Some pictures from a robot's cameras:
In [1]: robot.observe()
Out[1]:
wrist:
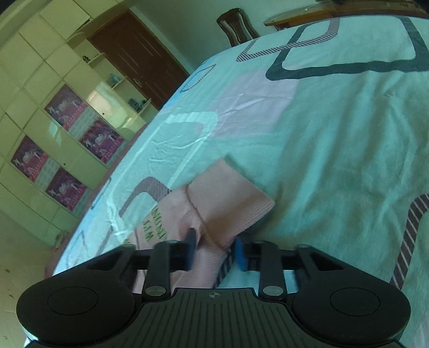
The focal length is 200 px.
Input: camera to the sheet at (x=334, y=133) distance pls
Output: 5.2 inches
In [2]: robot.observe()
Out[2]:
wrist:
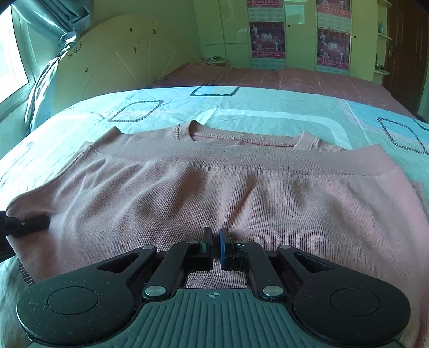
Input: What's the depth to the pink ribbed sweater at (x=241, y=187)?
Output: 7.6 inches
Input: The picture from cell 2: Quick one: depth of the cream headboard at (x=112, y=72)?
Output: 38.6 inches
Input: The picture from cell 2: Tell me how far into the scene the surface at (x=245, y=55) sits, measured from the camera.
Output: 76.9 inches
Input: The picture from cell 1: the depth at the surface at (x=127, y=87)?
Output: 92.4 inches
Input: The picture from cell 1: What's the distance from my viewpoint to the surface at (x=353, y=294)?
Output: 1.8 inches
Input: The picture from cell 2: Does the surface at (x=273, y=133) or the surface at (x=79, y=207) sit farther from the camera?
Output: The surface at (x=273, y=133)
